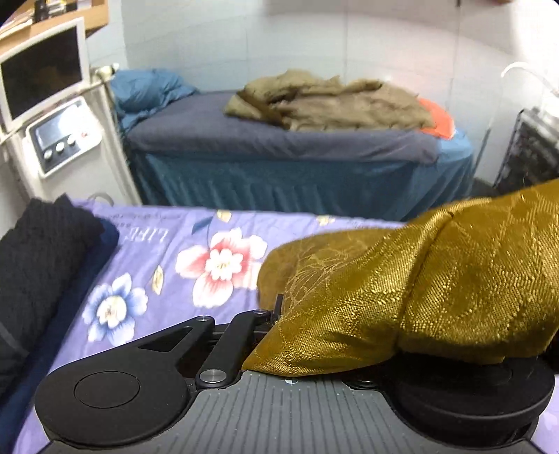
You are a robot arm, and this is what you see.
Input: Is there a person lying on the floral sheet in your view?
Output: No, nobody is lying on it.
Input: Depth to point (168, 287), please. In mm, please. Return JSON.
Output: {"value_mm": 388}
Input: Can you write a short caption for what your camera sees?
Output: A mustard-yellow cloth is held up over a floral lilac sheet, with a padded bench against the wall behind.
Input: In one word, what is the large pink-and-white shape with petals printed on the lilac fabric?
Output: Flower
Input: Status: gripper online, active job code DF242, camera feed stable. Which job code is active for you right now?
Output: The active job code is DF242.
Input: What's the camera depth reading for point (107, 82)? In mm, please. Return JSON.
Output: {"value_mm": 576}
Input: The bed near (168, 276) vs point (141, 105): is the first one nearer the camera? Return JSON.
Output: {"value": true}
